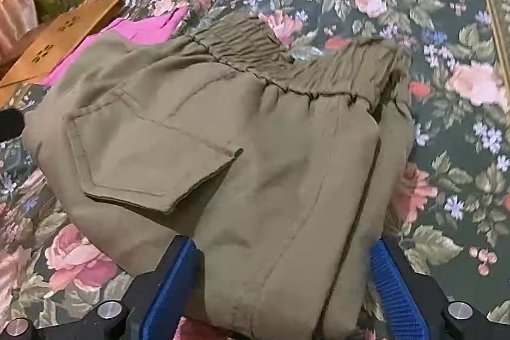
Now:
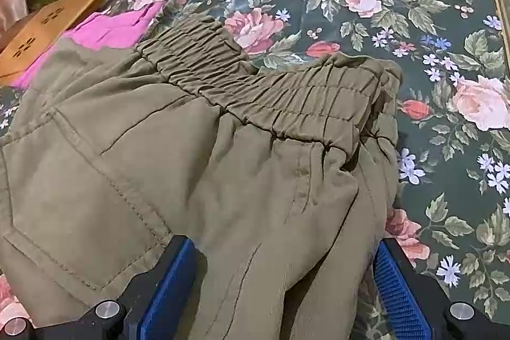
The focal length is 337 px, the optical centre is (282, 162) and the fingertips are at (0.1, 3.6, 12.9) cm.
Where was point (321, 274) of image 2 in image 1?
[361, 193]
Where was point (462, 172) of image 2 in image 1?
[461, 136]
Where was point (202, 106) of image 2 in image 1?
[251, 79]
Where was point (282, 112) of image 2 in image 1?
[317, 81]
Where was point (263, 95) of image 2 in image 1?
[300, 73]
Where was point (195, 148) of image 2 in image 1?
[247, 113]
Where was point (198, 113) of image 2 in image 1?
[247, 85]
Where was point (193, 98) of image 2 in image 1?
[242, 73]
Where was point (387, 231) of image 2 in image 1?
[403, 178]
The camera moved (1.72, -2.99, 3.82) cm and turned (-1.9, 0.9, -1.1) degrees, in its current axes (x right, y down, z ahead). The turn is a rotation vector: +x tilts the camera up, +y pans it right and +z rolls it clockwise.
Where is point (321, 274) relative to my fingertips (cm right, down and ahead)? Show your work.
In image 1: (361, 193)
Lens distortion: small
Without the rotation = (361, 193) rotated by (1.9, -0.9, 1.1) degrees = (355, 183)
Parallax in y = 183 - 274 = -91 px
Pixels from centre = 183 - 162 = 21 px
Depth = (focal length * move down - pixels from centre * move ahead) / parallax = (337 * (-2.99) - 21 * 3.82) / (-91) = (-1007.63 - 80.22) / (-91) = -1087.85 / (-91) = 12.0 cm
Right of the camera ≈ 1.5 cm
Down from the camera ≈ 4.2 cm
Offset = (right, down, depth) - fingertips = (1.5, 4.2, 12.0) - (0.1, 3.6, 12.9) = (1.4, 0.6, -0.9) cm
Between the fingers? yes
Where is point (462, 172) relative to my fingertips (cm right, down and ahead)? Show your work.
In image 1: (461, 136)
Lens distortion: too large to triangulate
Depth ≈ 18.5 cm
Right of the camera ≈ 11.0 cm
Down from the camera ≈ 0.6 cm
Offset = (right, down, depth) - fingertips = (11.0, 0.6, 18.5) - (0.1, 3.6, 12.9) = (10.9, -3.0, 5.6) cm
Between the fingers? no
